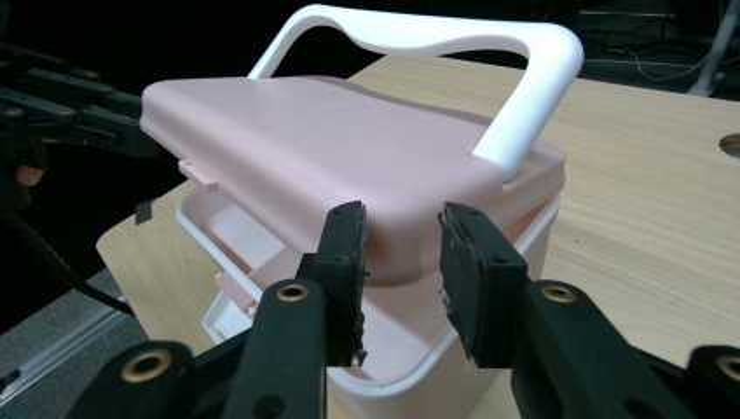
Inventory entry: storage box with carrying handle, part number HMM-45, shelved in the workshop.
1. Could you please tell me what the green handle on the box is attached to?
The handle is actually white, not green, and it is attached to the pink lid.
2. 60 millimeters: is the lid @ [332, 149] farther than that from the camera? Answer yes or no.
yes
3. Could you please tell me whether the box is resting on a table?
Yes, the box is resting on a table.
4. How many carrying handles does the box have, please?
The box has one carrying handle.
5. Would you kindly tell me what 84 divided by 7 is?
It is 12.
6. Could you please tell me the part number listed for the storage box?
The part number listed is HMM-45.
